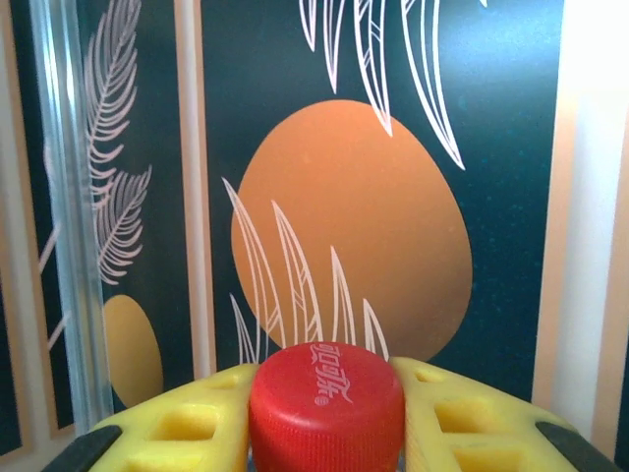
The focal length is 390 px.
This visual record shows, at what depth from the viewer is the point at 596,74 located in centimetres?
20.4

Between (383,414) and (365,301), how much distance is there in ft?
0.793

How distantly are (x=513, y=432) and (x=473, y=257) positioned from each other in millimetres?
207

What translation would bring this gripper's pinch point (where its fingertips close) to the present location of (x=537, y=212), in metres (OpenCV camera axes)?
(0.130, -0.051, 0.135)

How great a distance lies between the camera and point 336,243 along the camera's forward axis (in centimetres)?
31.7

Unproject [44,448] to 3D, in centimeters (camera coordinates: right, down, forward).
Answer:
(-39.6, 30.6, 56.5)

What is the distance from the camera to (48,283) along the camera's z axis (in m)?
0.550

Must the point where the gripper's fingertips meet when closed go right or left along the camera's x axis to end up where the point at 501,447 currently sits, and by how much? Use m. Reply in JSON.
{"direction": "right", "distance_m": 0.026}

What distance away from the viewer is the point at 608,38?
19.9 centimetres

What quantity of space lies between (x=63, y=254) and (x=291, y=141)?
42.1cm

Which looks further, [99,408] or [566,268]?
[99,408]

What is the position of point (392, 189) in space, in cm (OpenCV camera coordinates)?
(5.7, -3.7, 28.1)

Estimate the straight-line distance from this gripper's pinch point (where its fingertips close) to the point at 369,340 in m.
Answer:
0.225

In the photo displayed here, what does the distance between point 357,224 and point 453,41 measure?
139 millimetres

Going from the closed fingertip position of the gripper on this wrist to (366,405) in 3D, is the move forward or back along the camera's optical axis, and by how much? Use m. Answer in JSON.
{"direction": "back", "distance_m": 0.026}

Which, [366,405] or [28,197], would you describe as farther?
[28,197]

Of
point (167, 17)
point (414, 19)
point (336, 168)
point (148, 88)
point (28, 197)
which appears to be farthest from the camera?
point (28, 197)

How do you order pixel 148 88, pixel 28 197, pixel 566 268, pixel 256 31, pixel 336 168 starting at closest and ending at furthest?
1. pixel 566 268
2. pixel 336 168
3. pixel 256 31
4. pixel 148 88
5. pixel 28 197

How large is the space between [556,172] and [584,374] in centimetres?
11.8

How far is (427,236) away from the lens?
0.887 feet

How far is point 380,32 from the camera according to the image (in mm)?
272

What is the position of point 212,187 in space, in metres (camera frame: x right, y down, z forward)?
(-0.104, -0.054, 0.399)

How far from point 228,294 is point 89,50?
38.8 centimetres

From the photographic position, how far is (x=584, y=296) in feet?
0.720

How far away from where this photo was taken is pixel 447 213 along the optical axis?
0.260m

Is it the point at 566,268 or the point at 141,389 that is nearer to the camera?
the point at 566,268

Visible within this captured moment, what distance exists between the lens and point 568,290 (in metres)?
0.223
